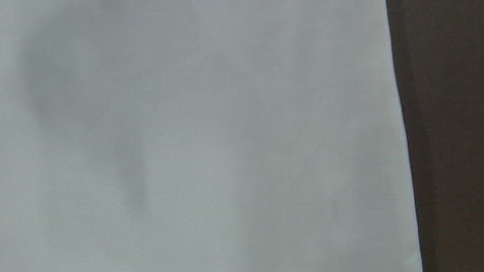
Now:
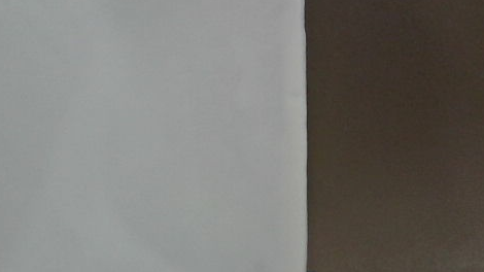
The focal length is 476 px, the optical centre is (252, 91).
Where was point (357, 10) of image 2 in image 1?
[446, 137]
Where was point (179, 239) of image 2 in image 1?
out of view
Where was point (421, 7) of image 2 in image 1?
out of view
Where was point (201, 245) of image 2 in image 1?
out of view
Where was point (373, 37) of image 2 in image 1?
[467, 176]
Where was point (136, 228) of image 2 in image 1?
out of view
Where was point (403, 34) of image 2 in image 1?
out of view
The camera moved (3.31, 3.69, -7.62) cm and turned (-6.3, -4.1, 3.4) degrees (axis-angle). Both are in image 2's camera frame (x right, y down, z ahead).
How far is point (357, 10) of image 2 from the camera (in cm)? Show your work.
Match in image 1: (446, 137)
Lens distortion: small
With the camera's turn undone = (446, 137) rotated by (6.3, 4.1, -3.4) degrees = (487, 72)
Disparity in x = 487 − 357 = 130 px
Pixels from centre = 487 − 252 = 235 px
Depth = (focal length × move right − pixels from centre × move ahead) / disparity = (476 × 3.31 − 235 × (-7.62)) / 130 = (1575.56 − (-1790.7)) / 130 = 3366.26 / 130 = 25.9 cm
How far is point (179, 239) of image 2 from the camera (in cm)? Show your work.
Match in image 1: out of view, so can't triangulate
Depth ≈ 26.3 cm
